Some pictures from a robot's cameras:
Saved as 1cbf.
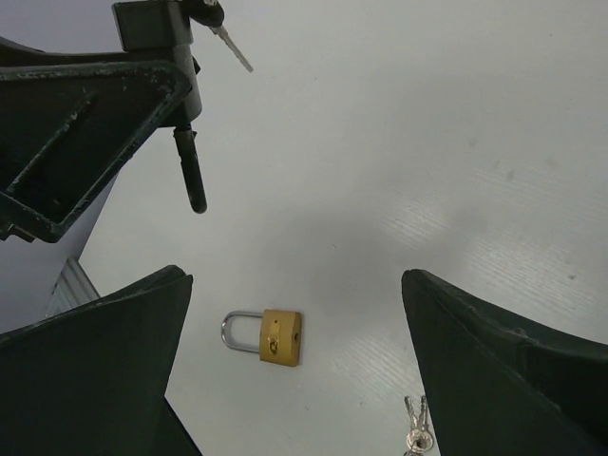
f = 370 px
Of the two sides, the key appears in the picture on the right.
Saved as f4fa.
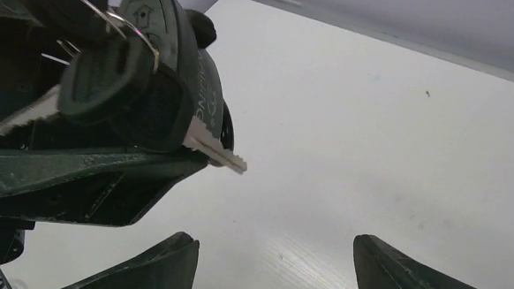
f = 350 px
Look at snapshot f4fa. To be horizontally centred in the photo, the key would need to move right.
